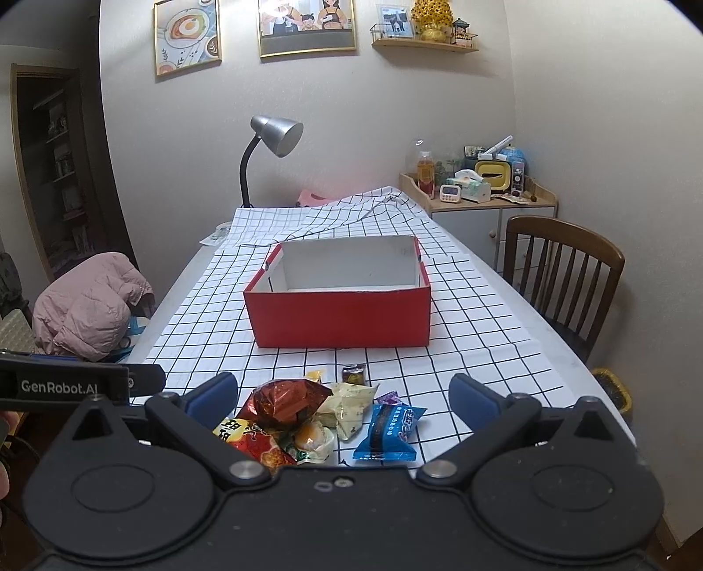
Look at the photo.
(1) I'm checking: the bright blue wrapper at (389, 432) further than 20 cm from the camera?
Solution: Yep.
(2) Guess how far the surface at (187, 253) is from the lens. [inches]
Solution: That's 54.3 in.
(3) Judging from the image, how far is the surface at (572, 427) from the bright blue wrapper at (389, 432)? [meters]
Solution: approx 0.291 m
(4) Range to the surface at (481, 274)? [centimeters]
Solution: About 70.6 cm from the camera.
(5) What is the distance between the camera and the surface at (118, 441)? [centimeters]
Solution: Roughly 5.6 cm from the viewpoint.
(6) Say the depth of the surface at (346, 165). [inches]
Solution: 51.4 in, roughly.
